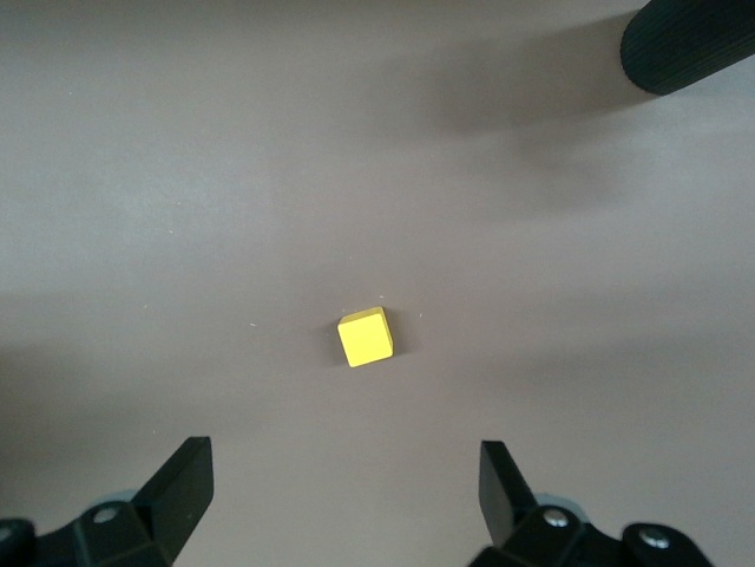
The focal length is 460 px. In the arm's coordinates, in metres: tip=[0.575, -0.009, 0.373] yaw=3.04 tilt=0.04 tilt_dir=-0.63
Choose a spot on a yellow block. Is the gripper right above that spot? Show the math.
Yellow block: at (366, 333)
Where the gripper would land: (378, 311)
Offset right in the image ≈ -0.013 m
Offset up in the image ≈ -0.022 m
Image right, in the arm's axes = (cos(yaw), sin(yaw)) = (cos(3.04), sin(3.04)) = (-0.995, 0.101)
Image up, in the arm's axes = (-sin(yaw), cos(yaw)) = (-0.101, -0.995)
Move = offset right × image right + offset up × image up = -0.013 × (-0.995, 0.101) + (-0.022) × (-0.101, -0.995) = (0.015, 0.021) m
Goal = tip + move = (0.575, -0.009) + (0.015, 0.021) = (0.590, 0.012) m
Distance to move = √(0.015² + 0.021²) = 0.026 m
Lined up (within 0.02 m)? 0.026 ≥ 0.02, so no
